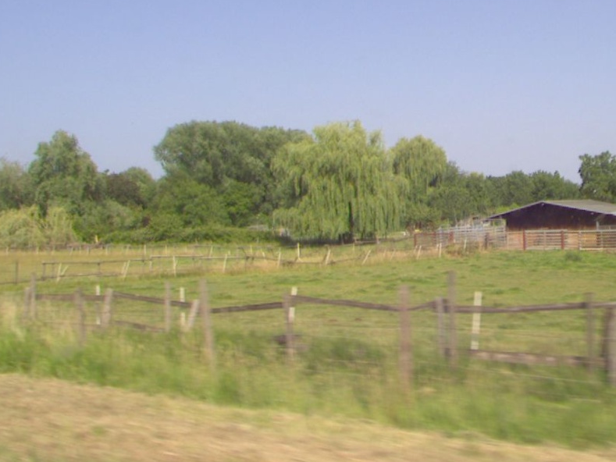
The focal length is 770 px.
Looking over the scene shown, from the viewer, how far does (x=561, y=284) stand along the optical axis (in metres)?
35.6

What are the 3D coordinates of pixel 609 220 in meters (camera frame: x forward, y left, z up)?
(61.94, -25.55, 0.91)

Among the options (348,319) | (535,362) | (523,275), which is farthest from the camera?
(523,275)

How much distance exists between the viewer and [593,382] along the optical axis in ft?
31.7

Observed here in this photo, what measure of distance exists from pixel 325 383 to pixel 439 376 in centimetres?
164

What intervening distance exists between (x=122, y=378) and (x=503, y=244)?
5160 centimetres

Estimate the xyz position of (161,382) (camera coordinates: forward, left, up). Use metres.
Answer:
(9.94, 1.75, -1.80)

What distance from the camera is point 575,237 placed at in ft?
201

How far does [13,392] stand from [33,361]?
3.24 meters

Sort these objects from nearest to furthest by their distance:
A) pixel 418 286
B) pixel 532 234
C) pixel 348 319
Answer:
pixel 348 319, pixel 418 286, pixel 532 234

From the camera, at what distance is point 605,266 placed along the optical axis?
1718 inches

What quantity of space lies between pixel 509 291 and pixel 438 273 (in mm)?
12399

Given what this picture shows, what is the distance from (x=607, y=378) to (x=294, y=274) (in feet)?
129

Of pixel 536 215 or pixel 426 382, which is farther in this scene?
pixel 536 215

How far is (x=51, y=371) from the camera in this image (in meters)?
11.3

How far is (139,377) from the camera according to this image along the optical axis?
10.6m

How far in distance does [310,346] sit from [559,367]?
4394 millimetres

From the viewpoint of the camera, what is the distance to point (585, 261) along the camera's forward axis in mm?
47240

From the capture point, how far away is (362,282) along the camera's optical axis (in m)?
39.8

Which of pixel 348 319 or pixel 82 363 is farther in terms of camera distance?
pixel 348 319

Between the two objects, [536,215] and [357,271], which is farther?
[536,215]

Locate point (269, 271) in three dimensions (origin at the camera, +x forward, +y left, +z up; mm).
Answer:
(49075, 2193, -2463)

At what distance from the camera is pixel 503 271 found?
151 ft
